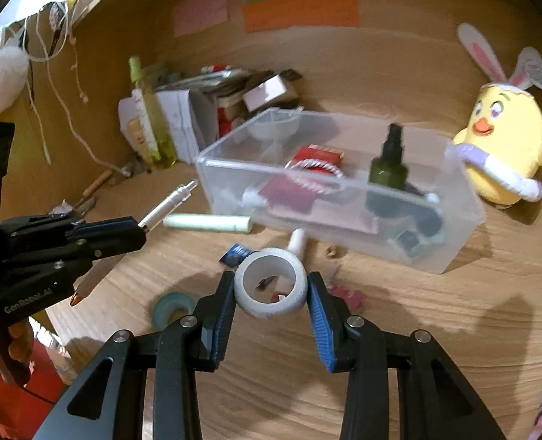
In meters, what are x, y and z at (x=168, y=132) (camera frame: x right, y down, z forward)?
(-0.183, -0.158, 0.359)

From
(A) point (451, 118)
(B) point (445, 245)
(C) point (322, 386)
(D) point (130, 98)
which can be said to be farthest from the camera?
(D) point (130, 98)

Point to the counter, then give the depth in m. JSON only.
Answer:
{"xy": [452, 322], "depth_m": 0.128}

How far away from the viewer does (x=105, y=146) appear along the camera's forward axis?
37.7 centimetres

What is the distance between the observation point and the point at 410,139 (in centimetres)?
23.7

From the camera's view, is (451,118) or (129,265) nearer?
(129,265)

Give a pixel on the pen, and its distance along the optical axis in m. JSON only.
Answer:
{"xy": [167, 208], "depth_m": 0.159}

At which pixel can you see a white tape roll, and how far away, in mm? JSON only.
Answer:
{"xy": [272, 287], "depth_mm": 175}

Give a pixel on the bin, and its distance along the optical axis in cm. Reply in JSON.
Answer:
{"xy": [455, 243], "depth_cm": 13.7}

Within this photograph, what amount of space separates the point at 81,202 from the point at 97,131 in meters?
0.151

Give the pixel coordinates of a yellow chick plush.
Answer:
(503, 151)

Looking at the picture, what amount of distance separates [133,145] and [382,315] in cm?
54.0

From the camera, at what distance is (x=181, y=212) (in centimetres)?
27.7

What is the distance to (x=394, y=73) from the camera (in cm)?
27.7

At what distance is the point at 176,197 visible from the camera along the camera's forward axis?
6.55 inches

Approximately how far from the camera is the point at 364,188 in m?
0.149

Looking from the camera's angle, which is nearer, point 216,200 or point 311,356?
point 311,356

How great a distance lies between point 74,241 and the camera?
100 mm

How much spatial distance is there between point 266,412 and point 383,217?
162 millimetres

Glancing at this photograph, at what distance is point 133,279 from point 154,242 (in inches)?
2.09

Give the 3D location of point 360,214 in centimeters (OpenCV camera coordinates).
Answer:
(7.0, -0.4, 16.9)

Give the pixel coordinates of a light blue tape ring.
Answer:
(172, 308)

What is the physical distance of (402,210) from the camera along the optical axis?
0.476 feet
